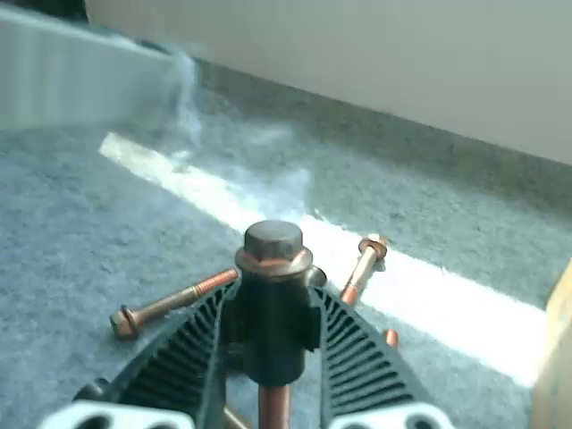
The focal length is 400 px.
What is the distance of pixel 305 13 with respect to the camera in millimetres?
448

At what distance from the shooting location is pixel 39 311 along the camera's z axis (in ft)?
0.74

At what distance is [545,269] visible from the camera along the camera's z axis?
0.27 meters

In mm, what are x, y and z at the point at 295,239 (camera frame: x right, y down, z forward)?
(0, 6, 107)

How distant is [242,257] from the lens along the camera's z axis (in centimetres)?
11.1

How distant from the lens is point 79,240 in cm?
27.1

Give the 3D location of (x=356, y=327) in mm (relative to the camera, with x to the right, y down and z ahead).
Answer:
(15, 29, 102)

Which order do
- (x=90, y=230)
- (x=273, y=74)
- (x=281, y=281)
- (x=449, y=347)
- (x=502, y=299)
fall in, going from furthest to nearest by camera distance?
(x=273, y=74) → (x=90, y=230) → (x=502, y=299) → (x=449, y=347) → (x=281, y=281)

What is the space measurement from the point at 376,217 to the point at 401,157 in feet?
0.33

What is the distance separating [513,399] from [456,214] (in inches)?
5.85

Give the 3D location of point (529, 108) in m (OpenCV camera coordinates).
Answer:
(0.218, -0.100, 0.378)

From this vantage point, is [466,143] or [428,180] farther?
[466,143]

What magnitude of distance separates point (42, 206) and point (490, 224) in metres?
0.33

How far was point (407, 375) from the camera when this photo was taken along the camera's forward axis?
85 millimetres

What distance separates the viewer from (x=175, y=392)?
81mm

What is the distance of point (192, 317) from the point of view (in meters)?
0.10

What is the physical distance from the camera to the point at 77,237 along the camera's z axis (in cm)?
27.4

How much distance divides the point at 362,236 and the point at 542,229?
0.14m

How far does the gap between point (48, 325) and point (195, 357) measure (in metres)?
0.17

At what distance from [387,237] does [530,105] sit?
21.1 cm

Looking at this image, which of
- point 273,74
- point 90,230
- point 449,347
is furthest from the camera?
point 273,74

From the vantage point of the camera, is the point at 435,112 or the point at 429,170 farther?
the point at 435,112

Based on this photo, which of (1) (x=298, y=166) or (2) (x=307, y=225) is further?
(1) (x=298, y=166)
